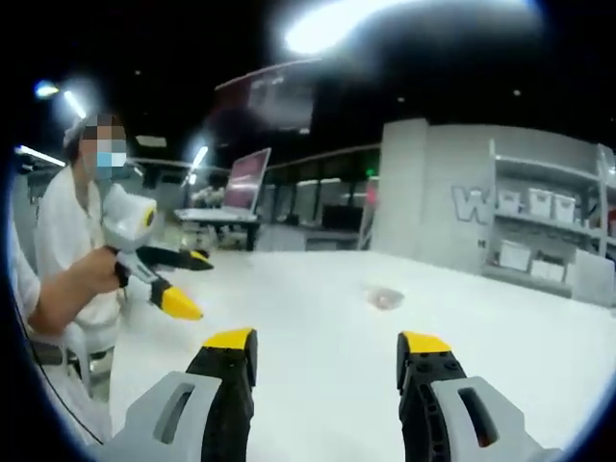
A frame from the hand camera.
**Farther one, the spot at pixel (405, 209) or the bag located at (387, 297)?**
The spot at pixel (405, 209)

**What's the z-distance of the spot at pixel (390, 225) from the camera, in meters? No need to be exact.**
2.68 m

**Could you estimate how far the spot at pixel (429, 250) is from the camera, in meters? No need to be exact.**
2.28 m

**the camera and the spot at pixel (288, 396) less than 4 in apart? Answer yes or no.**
No

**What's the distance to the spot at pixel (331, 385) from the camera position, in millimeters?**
168 mm

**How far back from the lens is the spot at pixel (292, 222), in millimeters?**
2742 mm

